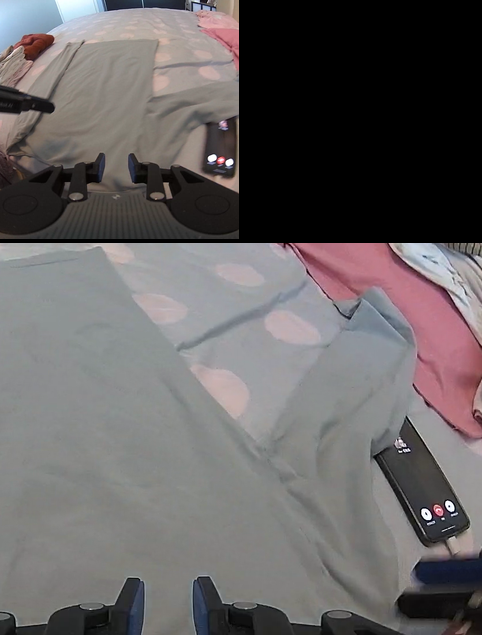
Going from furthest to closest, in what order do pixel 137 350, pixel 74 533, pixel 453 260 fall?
pixel 453 260
pixel 137 350
pixel 74 533

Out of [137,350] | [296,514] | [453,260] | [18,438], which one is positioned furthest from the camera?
[453,260]

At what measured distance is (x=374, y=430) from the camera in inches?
15.09

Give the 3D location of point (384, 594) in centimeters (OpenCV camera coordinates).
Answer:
(11.3, 11.4, 30.2)

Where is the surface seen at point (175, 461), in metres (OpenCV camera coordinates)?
(-0.048, 0.016, 0.316)

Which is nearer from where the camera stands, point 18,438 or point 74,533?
point 74,533

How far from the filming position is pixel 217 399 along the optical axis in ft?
1.246

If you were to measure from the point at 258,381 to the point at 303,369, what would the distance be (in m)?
0.069

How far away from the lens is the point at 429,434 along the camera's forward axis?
46.5cm

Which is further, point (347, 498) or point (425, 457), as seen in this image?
point (425, 457)

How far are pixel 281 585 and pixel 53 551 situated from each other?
0.150m

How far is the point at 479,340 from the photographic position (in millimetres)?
554

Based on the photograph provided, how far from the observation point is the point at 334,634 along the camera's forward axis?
86mm

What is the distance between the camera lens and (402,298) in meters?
0.596

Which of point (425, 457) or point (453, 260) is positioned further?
point (453, 260)

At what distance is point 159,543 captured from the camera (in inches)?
10.45

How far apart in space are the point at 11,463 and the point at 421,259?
2.047 feet

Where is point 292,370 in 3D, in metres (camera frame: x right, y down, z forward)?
(0.055, -0.073, 0.451)

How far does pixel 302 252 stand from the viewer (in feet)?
2.301

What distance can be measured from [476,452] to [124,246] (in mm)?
540

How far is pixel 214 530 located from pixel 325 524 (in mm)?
92

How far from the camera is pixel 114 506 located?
27.3 cm

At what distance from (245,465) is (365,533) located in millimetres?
110
